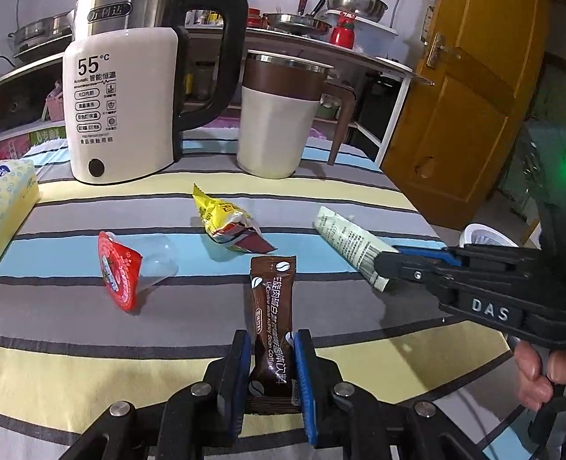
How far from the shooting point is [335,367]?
88 mm

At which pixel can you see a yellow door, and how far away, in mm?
[474,93], 929 mm

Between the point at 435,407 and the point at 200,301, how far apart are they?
0.449 ft

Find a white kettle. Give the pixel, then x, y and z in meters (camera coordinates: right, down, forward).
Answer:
[124,106], at (-0.145, -0.122, 0.202)

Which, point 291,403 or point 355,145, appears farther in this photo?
point 355,145

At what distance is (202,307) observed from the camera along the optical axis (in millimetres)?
151

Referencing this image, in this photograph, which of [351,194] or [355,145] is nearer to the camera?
[351,194]

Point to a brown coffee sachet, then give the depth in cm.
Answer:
[272,311], 12.7 cm

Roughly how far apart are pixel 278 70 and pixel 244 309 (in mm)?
211

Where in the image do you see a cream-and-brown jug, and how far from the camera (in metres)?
[277,119], 0.251 metres

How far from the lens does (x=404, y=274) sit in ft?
0.518

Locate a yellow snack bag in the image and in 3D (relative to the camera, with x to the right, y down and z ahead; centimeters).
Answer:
(225, 224), at (-3.6, -0.4, 16.7)

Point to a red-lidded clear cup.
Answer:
[120,270]

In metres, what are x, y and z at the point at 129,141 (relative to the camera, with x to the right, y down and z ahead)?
(-0.150, -0.092, 0.226)

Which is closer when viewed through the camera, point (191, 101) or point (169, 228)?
point (169, 228)

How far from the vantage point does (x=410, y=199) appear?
4.268 feet

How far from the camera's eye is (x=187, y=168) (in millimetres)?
284

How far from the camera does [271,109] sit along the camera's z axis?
0.244 meters

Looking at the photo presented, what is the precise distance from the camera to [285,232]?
0.733 feet

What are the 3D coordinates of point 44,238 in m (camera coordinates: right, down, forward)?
(-0.201, -0.002, 0.161)

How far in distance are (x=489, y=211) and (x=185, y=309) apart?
2.887 m

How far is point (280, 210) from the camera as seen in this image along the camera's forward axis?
0.812 ft

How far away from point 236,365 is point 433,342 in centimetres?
15.2
